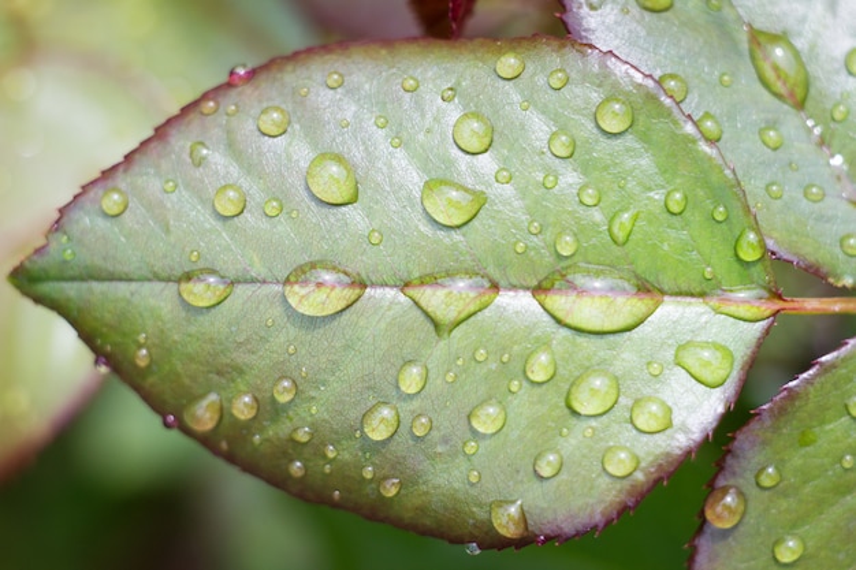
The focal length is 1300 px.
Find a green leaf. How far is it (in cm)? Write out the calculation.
Pixel: (423, 301)
Endpoints: (18, 268), (767, 306)
Size in the image = sqrt((767 - 18)**2 + (306 - 268)**2) = 750 px
Real size ~ 4.7 cm
Depth = focal length * real size / size in the image = 1300 * 4.7 / 750 = 8.1 cm
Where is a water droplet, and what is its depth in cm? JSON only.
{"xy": [596, 298], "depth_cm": 8.2}
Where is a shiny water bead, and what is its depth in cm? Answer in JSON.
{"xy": [778, 66], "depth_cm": 8.7}
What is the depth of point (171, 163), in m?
0.082
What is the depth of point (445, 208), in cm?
8.2
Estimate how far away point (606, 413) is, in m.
0.082
